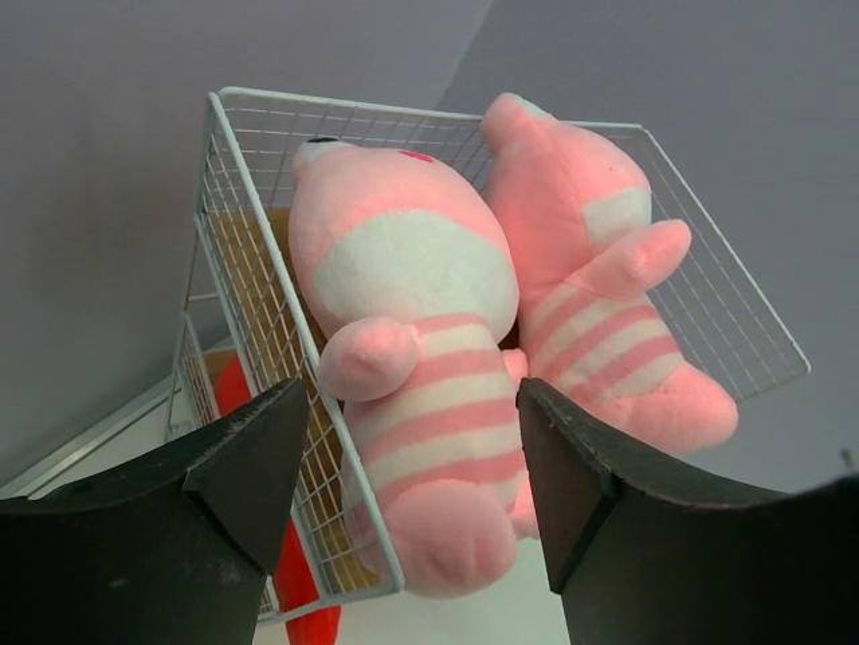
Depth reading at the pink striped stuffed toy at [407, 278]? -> roughly 0.183 meters
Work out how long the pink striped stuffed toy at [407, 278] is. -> roughly 0.161 meters
